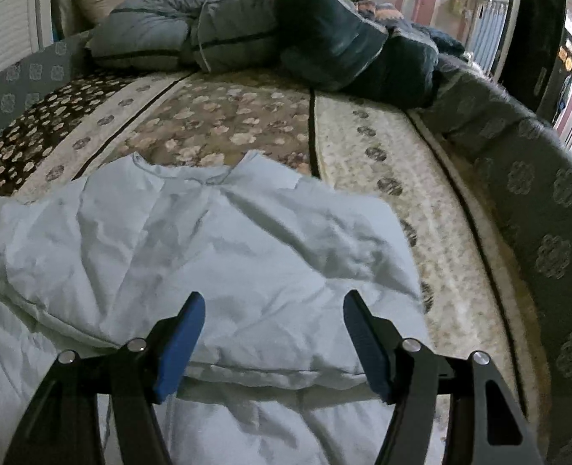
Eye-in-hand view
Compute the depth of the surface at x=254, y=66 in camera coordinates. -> 76.6 cm
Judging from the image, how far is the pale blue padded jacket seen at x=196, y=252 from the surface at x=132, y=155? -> 27.3 cm
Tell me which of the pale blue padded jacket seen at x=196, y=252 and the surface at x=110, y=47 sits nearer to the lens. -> the pale blue padded jacket seen at x=196, y=252
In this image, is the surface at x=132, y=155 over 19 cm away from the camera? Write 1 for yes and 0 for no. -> 1
